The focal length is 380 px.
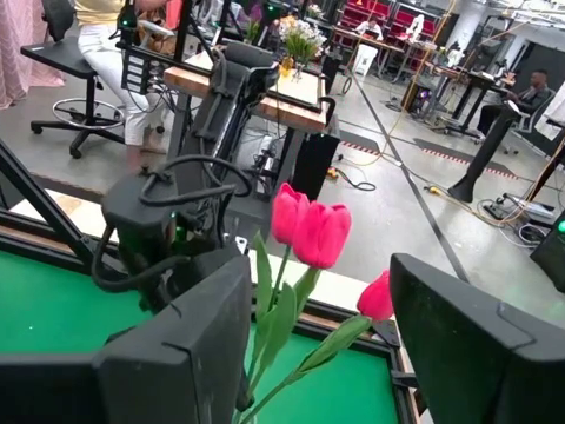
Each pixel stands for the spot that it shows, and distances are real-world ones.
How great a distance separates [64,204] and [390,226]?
2550mm

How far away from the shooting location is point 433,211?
3.402 m

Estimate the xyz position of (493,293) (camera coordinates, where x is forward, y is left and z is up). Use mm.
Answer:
(2558, -1405, -543)

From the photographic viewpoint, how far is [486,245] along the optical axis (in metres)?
3.125

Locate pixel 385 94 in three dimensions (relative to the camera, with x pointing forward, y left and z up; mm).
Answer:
(5920, -1588, 1808)

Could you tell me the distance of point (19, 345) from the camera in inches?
18.98

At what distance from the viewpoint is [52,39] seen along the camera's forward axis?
2460 millimetres

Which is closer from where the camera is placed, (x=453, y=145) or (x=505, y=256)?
(x=505, y=256)

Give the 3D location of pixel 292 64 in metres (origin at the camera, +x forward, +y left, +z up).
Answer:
(2.296, -0.060, 0.887)

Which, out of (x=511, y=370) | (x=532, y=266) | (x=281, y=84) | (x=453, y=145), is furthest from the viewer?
(x=453, y=145)

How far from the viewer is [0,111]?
105.79 inches

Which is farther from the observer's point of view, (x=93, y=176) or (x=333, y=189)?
(x=333, y=189)

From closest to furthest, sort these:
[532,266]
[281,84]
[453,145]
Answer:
[281,84]
[532,266]
[453,145]

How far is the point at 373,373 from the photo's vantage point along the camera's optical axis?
612mm

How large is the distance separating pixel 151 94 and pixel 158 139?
0.383 metres

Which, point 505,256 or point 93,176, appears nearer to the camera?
point 93,176

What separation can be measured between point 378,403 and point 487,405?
0.573m

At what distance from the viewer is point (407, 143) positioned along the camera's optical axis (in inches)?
192.94

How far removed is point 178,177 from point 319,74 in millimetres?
2394

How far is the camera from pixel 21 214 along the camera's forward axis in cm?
65.9

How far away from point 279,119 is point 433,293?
69.20 inches

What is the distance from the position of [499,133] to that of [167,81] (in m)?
3.036

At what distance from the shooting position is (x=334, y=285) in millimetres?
766
